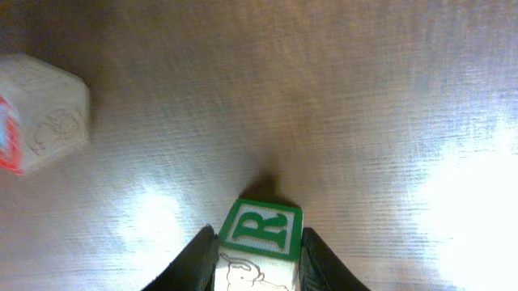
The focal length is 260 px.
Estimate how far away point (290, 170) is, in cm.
10.5
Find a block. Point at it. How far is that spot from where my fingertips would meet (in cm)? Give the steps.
Where the fingertips would meet: pixel (256, 241), depth ≈ 9.5 cm
Block: pixel (261, 229), depth ≈ 9.1 cm
Forward = object depth − fingertip depth = 9.1 − 9.5 = -0.4 cm
Right of the fingertips ≈ 0.2 cm
Down from the fingertips ≈ -0.5 cm
Total distance = √(forward² + right² + down²) = √((-0.4)² + 0.2² + (-0.5)²) = 0.7 cm
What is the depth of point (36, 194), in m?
0.14
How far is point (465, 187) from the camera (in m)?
0.09
